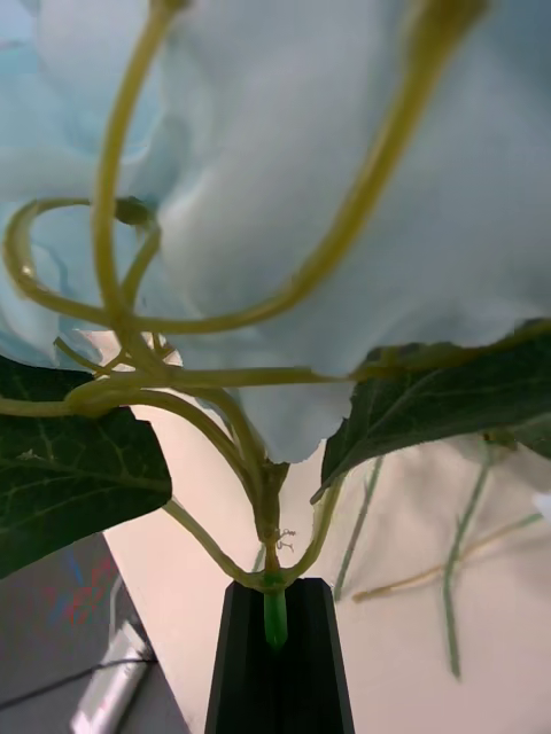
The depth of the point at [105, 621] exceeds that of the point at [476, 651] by 130.2 cm.
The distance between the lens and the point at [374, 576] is 40.0 cm.
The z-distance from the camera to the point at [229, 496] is 54.7 cm.
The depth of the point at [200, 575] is 51.9 cm.
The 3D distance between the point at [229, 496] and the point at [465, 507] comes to 27.4 cm.
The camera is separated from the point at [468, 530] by 37.2 cm.
